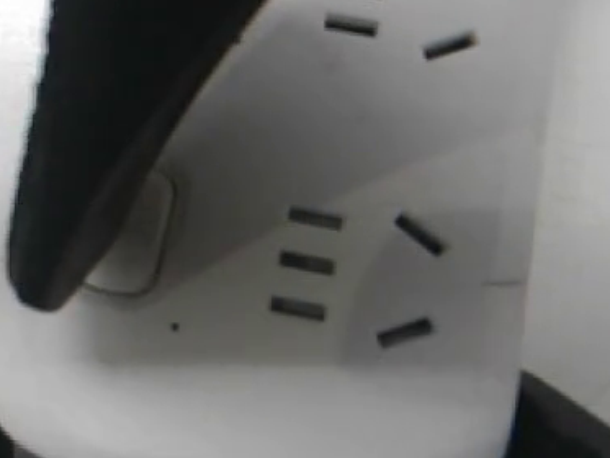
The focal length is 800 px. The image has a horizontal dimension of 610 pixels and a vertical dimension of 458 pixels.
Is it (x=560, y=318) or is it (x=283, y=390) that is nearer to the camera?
(x=283, y=390)

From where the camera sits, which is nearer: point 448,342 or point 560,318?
point 448,342

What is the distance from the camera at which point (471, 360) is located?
0.092 m

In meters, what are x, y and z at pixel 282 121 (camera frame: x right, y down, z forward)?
(-0.003, -0.013, 0.101)

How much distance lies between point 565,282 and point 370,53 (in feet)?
0.208

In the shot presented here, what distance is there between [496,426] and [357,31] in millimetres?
51

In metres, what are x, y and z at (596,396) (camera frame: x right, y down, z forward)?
(0.049, 0.028, 0.140)

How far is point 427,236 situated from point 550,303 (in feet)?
0.183

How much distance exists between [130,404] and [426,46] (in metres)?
0.057

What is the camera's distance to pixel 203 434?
8.9cm

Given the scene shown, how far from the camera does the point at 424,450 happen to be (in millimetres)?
89

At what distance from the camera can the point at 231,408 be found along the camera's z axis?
90 millimetres

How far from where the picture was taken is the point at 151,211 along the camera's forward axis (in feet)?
0.312

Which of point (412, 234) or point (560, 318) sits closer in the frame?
point (412, 234)

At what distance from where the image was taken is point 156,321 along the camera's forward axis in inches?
3.65

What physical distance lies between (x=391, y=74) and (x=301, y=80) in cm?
1.1

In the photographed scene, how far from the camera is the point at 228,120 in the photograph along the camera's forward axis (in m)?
0.101

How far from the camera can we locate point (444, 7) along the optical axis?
0.105m

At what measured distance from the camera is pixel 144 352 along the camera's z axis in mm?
91

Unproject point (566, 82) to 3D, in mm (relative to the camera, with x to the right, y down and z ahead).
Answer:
(48, -27, 155)
